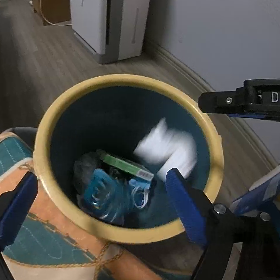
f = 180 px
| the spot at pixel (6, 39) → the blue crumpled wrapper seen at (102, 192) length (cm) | 115 |
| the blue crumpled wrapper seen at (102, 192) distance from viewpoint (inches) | 13 |
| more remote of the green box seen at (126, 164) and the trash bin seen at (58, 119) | green box |
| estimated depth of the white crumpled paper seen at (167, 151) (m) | 0.38 |
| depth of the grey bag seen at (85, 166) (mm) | 353 |
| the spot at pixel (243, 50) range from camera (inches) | 19 |
